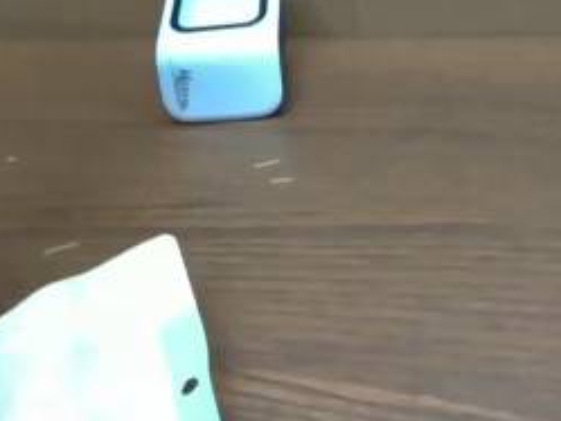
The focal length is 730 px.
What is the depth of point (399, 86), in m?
0.551
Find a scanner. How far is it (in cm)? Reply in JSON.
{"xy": [224, 39], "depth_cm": 51.8}
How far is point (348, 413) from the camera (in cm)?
29.8
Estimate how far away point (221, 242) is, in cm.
41.1
